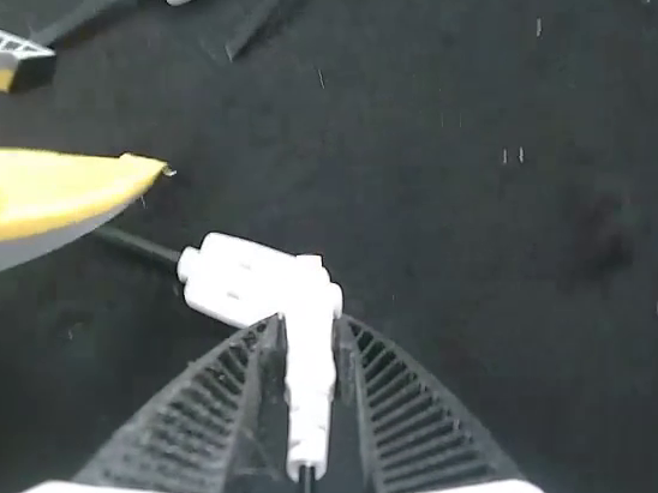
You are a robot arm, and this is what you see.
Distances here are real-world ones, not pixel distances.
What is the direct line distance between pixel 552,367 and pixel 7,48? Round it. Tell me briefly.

Best guess: 9 in.

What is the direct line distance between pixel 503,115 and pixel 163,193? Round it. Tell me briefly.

Best guess: 6 in.

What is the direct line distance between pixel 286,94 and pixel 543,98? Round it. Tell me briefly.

Best guess: 4 in.

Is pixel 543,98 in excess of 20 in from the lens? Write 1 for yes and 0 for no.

0

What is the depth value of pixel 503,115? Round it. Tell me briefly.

About 9 in.

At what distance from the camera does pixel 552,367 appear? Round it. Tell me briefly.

It's roughly 8 in from the lens.

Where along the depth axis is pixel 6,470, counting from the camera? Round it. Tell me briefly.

Roughly 8 in.

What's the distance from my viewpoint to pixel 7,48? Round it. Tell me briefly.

Approximately 7 in.

